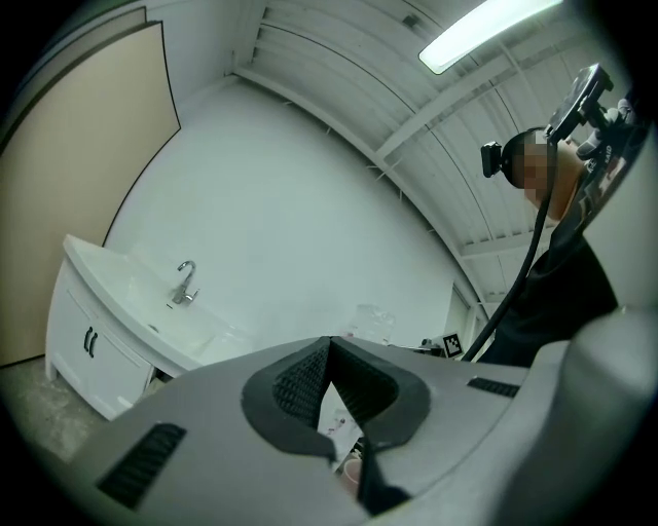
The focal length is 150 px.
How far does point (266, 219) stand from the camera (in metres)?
1.027

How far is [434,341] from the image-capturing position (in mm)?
349

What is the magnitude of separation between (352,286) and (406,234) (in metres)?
0.998

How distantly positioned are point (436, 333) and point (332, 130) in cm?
291.1

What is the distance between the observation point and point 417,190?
1.605m

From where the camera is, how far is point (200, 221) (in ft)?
2.701

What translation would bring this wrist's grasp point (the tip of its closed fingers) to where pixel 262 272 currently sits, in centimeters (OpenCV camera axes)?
(-45.5, 1.9, 86.3)

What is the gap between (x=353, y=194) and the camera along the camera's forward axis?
141.6 cm

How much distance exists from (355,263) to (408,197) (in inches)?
48.85

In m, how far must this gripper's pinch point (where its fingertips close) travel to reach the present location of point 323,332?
1.104

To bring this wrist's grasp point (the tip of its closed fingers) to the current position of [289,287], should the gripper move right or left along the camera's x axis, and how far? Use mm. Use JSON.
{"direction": "left", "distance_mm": 290}

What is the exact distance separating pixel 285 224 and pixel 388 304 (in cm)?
117.9

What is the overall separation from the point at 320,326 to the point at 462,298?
10.654 ft

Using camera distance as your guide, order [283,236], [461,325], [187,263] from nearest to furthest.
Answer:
[187,263]
[283,236]
[461,325]

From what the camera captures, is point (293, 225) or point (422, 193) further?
point (422, 193)

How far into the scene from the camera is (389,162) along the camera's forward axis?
143.1 centimetres

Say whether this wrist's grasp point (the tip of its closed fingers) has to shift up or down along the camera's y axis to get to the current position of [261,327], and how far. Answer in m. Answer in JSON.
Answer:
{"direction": "down", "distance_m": 0.374}

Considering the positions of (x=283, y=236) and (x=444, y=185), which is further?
(x=444, y=185)

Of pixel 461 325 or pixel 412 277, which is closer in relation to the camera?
pixel 412 277

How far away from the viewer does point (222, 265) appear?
2.830 ft

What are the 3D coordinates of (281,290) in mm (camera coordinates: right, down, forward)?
(-332, 193, 1011)

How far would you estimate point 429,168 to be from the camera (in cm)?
140.2

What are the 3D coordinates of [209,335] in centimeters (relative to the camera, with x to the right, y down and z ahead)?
(-72.3, 44.1, 73.4)

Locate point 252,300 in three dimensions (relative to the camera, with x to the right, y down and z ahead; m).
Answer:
(-0.501, 0.250, 0.920)

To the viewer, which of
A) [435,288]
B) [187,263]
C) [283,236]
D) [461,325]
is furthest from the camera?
[461,325]

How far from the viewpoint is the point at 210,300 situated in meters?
0.800

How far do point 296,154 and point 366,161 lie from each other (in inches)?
32.77
